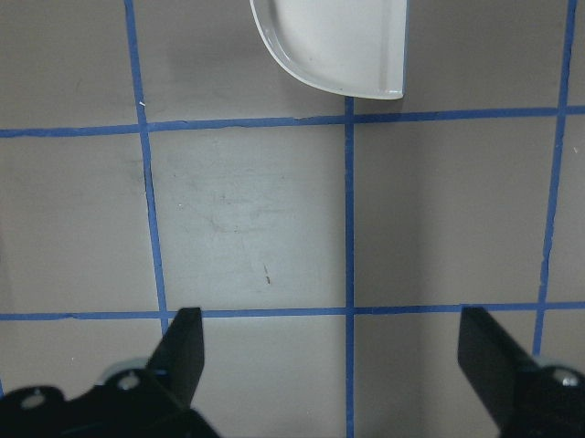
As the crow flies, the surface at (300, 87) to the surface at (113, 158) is 9 inches.
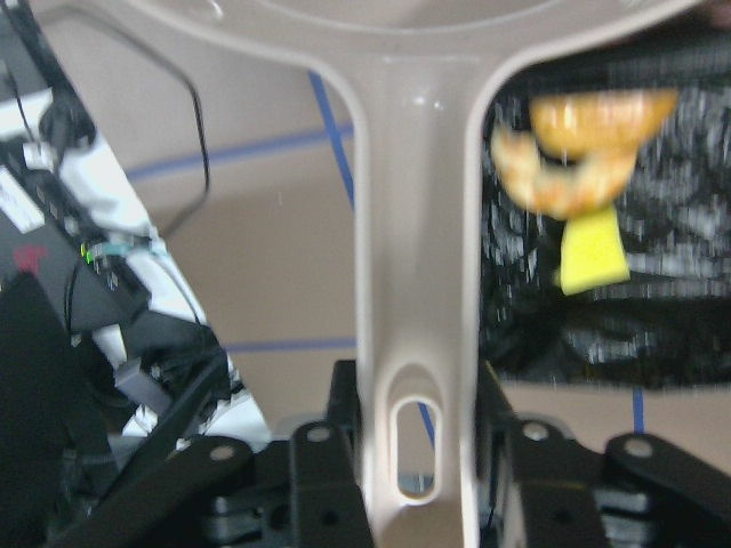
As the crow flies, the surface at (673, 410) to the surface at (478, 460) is 20 inches.
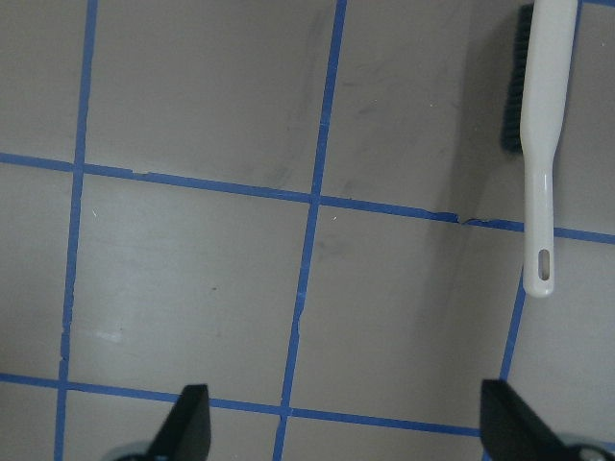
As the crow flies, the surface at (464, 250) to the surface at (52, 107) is 18 inches.
